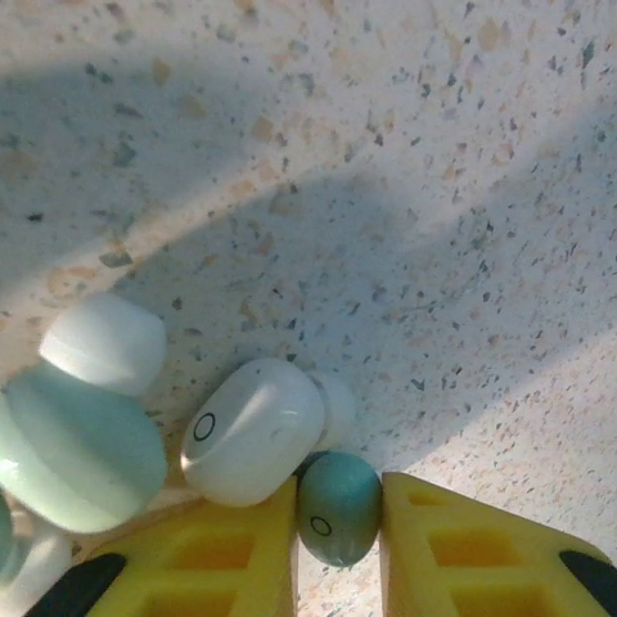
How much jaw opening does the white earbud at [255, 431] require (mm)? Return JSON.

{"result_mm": 17}

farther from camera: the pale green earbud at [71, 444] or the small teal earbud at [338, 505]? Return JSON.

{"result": "small teal earbud"}

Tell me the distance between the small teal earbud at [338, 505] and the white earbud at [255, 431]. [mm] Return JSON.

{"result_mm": 25}

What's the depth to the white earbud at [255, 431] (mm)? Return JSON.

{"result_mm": 66}

